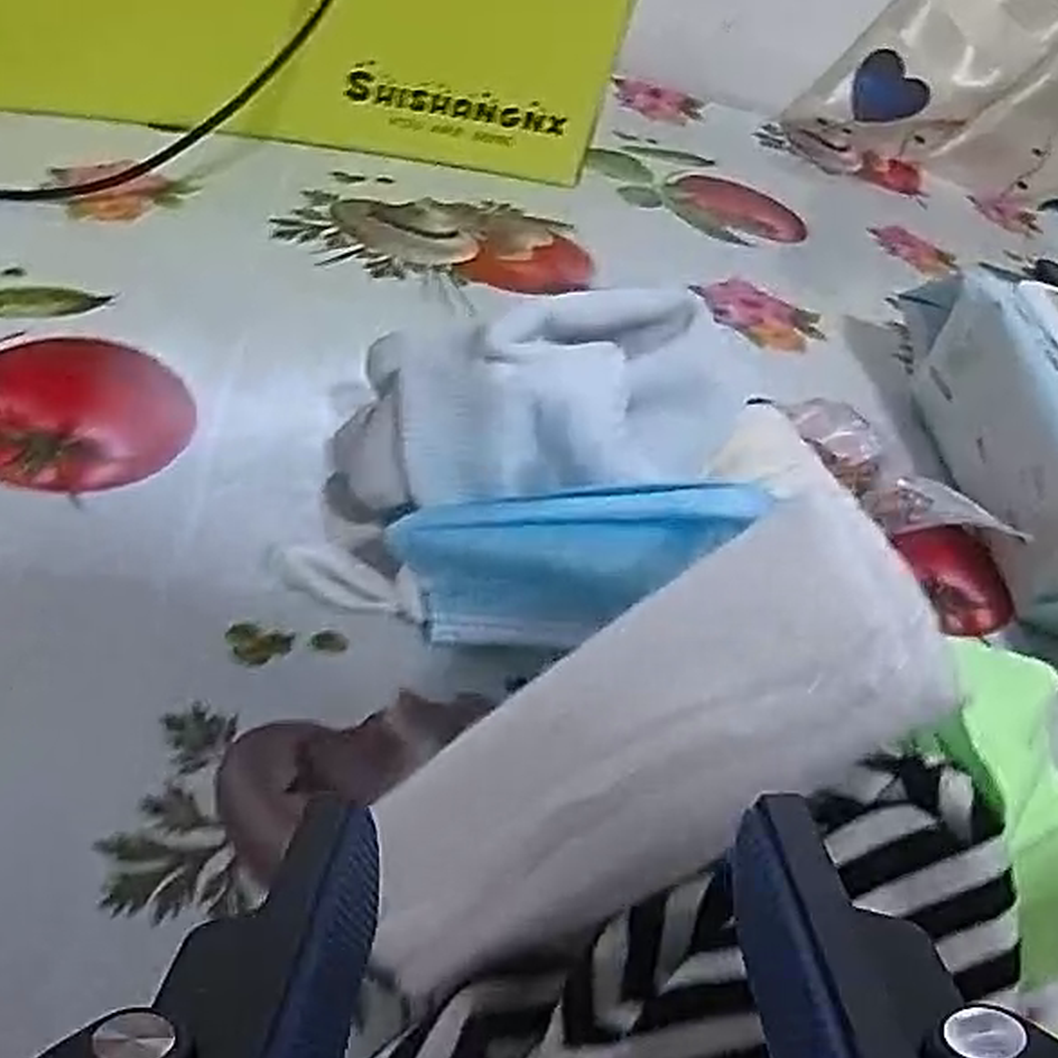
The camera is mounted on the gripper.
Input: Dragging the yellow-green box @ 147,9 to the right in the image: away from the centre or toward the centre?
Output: Toward the centre
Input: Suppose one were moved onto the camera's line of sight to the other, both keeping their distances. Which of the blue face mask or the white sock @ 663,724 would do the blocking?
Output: The white sock
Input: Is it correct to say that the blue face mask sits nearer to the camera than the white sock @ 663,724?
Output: No
